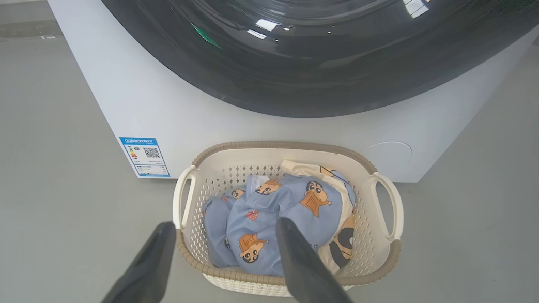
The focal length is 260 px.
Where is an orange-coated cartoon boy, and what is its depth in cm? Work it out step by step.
Location: (250, 243)
Endpoints: (241, 257), (257, 236)
Apparent span = sqrt((257 - 241)^2 + (257 - 236)^2) = 26 px
True span ≈ 4.0 cm
Depth = focal length * true span / apparent span = 260 * 4.0 / 26 = 40.0 cm
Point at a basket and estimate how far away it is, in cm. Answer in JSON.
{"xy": [220, 168], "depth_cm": 45.2}
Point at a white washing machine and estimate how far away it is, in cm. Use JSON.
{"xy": [365, 75], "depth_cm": 28.7}
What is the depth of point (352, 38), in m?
0.269
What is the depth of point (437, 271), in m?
0.414
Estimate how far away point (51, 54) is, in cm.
85.9
